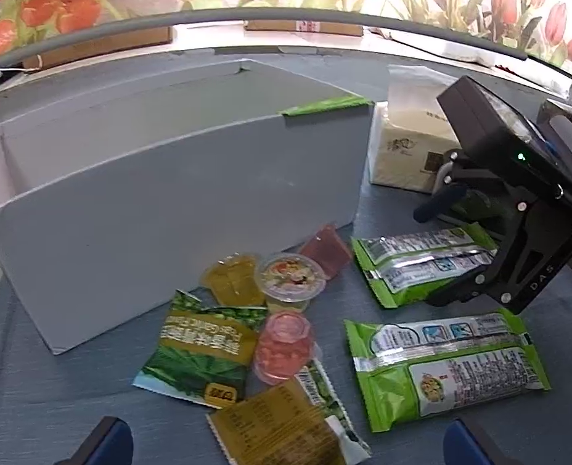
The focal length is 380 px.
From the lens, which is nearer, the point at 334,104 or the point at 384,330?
the point at 384,330

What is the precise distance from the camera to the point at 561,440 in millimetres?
179

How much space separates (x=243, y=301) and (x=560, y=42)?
0.728m

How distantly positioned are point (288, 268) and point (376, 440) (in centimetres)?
12.5

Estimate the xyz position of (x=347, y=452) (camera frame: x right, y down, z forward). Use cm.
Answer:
(3.2, 11.1, 16.7)

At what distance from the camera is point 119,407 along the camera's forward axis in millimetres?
194

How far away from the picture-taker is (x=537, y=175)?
185 mm

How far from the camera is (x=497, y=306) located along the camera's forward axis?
0.281 m

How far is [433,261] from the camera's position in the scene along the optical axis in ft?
0.970

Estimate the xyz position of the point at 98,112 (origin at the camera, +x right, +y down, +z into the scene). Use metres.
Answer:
(-0.188, -0.131, 0.344)

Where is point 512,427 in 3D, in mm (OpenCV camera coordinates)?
(150, 119, 190)

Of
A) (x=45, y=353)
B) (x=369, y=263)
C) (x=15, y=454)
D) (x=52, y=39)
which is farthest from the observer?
(x=52, y=39)

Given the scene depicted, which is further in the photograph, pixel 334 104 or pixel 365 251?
pixel 365 251

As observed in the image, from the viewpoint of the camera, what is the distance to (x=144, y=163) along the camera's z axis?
0.656 ft

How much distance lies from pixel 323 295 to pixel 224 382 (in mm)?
106

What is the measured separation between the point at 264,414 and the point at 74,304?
0.138 metres

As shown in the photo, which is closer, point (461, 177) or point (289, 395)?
point (289, 395)

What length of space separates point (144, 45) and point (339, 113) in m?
0.379

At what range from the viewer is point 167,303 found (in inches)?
10.38

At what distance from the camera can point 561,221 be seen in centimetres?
20.0

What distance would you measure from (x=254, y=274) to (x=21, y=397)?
0.184 m

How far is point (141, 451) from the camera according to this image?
0.570ft

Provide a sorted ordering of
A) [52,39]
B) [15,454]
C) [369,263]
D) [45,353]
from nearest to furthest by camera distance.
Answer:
1. [15,454]
2. [45,353]
3. [369,263]
4. [52,39]
